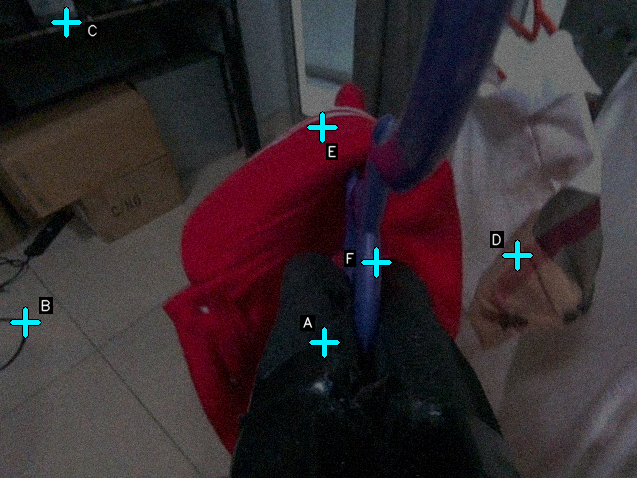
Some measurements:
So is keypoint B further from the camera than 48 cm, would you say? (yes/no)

Yes

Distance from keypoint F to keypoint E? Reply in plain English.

It comes to 5.2 cm.

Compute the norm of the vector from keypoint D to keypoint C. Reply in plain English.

About 121.6 cm.

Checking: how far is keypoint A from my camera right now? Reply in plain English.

6.2 cm or so.

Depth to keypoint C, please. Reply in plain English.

101.9 cm from the camera.

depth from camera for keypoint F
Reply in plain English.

About 7.4 cm from the camera.

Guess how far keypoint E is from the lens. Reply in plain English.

It's roughly 11.2 cm from the lens.

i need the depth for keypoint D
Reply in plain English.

Roughly 28.4 cm.

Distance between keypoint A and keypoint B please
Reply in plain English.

Somewhere around 135.7 cm.

